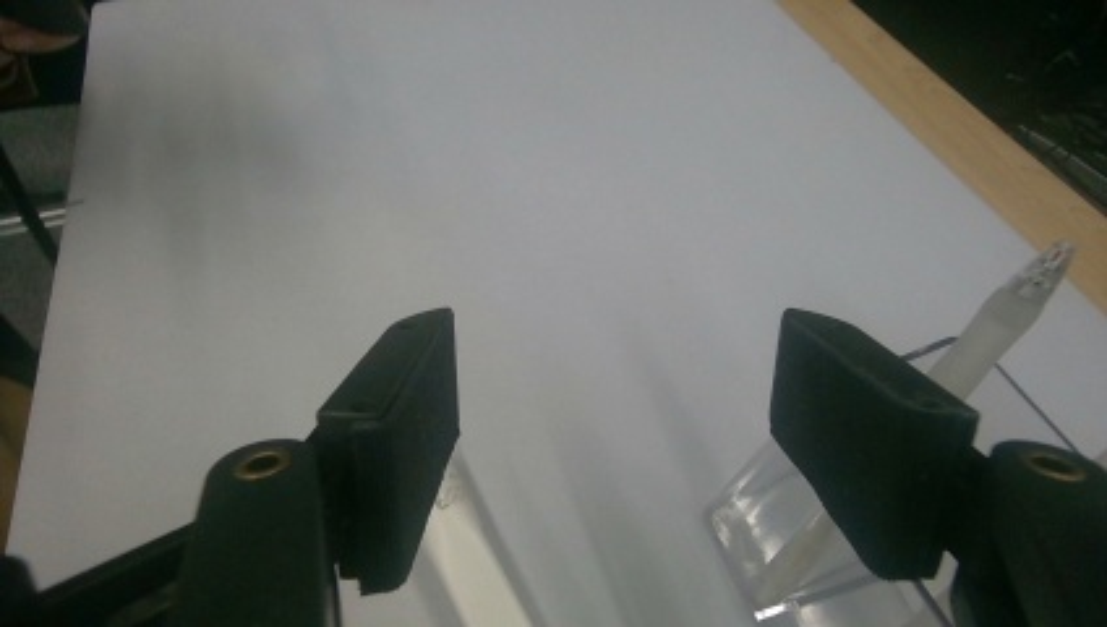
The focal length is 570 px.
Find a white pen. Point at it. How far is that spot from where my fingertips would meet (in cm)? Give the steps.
Where the fingertips would meet: pixel (599, 346), depth: about 11.2 cm
White pen: pixel (1011, 306), depth: about 14.3 cm
Forward = object depth - fingertip depth = 14.3 - 11.2 = 3.1 cm
Right of the fingertips: about 10.7 cm
Down from the fingertips: about -0.8 cm
Distance = sqrt(forward^2 + right^2 + down^2) = sqrt(3.1^2 + 10.7^2 + (-0.8)^2) = 11.2 cm
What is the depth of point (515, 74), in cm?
38.5
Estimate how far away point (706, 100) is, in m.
0.38
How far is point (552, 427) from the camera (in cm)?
24.4
